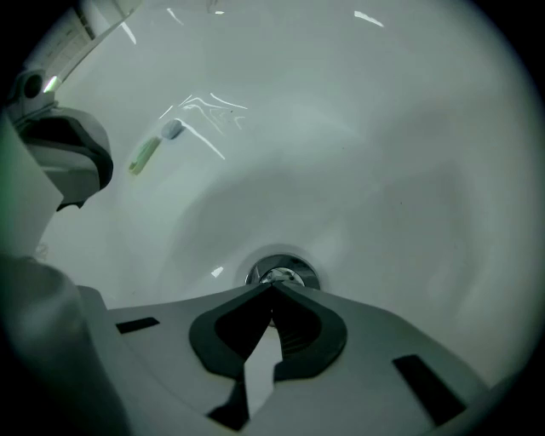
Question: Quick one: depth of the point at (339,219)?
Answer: Estimated at 16.0 cm.

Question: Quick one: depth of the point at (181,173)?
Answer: Estimated at 18.9 cm.

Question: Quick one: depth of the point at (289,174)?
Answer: Estimated at 17.5 cm.

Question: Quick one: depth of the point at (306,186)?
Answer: Estimated at 17.1 cm.

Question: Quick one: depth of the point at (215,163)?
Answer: Estimated at 18.5 cm.

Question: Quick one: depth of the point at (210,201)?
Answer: Estimated at 17.4 cm.

